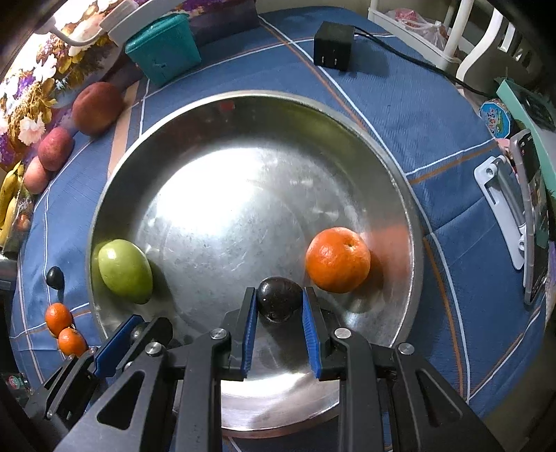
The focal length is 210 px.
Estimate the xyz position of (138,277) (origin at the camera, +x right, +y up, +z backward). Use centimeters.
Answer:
(-9.0, -2.5, -11.5)

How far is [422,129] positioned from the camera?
139 millimetres

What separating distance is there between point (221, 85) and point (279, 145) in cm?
10.9

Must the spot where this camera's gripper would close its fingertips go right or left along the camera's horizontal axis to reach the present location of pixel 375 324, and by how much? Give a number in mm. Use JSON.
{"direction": "right", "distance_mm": 54}

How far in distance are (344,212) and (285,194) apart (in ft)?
0.14

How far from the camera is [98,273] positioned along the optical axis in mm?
120

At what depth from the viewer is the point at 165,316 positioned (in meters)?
0.13

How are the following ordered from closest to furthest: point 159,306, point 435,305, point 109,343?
point 109,343, point 435,305, point 159,306

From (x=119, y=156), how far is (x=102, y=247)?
103 mm

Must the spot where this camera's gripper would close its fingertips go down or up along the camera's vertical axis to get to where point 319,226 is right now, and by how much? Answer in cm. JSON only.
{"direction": "up", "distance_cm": 4.4}

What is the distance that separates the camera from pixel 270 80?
0.16 meters

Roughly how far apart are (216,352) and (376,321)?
0.09 meters

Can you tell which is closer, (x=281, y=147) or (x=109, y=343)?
(x=109, y=343)

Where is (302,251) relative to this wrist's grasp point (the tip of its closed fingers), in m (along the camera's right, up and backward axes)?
(0.015, 0.029, -0.003)

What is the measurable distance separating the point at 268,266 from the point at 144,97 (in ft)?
0.85

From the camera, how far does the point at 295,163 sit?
14.2cm

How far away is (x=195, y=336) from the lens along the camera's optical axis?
129 mm

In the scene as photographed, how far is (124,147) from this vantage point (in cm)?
16.6

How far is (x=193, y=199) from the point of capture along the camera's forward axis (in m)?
0.15

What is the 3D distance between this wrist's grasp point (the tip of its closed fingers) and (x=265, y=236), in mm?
40

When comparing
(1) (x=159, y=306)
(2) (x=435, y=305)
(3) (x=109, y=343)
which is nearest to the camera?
(3) (x=109, y=343)

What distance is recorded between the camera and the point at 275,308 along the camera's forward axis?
0.11 metres

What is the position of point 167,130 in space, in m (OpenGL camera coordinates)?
(-0.084, 0.084, -0.133)

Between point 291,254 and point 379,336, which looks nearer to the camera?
point 379,336

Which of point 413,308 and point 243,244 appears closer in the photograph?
point 413,308

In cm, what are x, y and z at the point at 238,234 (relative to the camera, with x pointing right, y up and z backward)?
(-2.5, 0.3, -13.9)

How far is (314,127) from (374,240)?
8.2cm
